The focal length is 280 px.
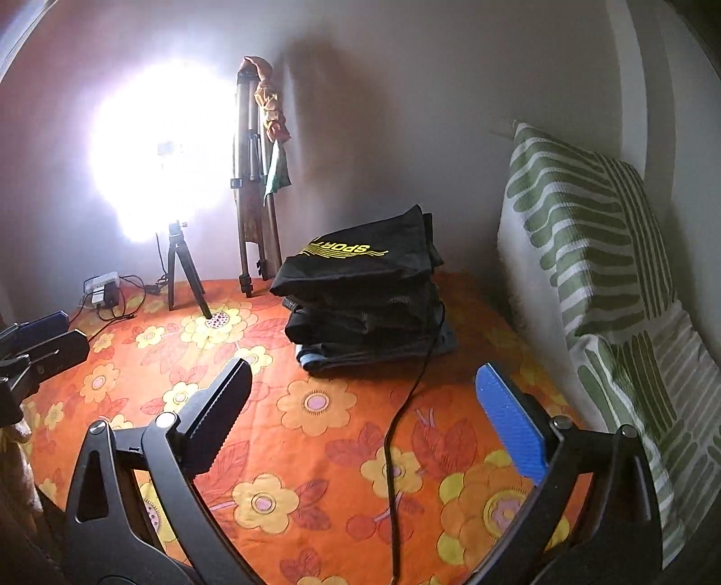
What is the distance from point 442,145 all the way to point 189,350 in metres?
0.666

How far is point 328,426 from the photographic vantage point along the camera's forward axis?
12.46 inches

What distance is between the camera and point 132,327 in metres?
0.454

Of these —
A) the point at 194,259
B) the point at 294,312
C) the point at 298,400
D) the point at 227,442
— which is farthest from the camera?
the point at 194,259

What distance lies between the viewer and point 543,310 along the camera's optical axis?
47.1cm

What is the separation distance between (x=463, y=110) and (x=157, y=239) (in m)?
0.812

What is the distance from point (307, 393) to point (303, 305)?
12.9cm

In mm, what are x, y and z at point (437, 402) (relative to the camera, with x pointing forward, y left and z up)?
(350, -104, -160)

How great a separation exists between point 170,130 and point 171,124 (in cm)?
1.4

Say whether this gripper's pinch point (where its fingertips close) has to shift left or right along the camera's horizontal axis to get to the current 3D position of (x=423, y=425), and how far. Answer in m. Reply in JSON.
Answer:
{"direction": "right", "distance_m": 0.077}

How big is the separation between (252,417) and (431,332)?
0.278 meters

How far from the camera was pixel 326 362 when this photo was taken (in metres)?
0.393

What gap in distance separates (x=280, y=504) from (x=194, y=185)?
0.634m

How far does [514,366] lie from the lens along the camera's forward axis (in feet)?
1.323

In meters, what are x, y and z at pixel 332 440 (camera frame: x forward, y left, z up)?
(0.298, 0.036, -0.186)

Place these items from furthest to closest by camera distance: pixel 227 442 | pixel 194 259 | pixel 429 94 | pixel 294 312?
1. pixel 194 259
2. pixel 429 94
3. pixel 294 312
4. pixel 227 442

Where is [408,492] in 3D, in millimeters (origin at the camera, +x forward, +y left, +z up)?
(237, -50, -223)

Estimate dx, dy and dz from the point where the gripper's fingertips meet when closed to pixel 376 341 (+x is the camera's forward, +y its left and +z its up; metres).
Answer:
(0.257, -0.019, -0.040)

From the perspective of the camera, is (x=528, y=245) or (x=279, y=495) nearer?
(x=279, y=495)

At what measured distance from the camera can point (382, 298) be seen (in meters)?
0.368

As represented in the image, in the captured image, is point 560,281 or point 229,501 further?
point 560,281

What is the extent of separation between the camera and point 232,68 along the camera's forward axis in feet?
1.324

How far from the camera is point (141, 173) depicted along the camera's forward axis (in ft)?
1.561

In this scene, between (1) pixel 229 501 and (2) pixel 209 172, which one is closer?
(1) pixel 229 501

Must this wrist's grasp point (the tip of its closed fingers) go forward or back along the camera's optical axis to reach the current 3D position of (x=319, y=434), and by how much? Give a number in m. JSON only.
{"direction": "forward", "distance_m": 0.175}

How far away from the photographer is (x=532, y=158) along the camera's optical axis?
0.477m

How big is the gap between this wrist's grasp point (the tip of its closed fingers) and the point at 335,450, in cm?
22.4
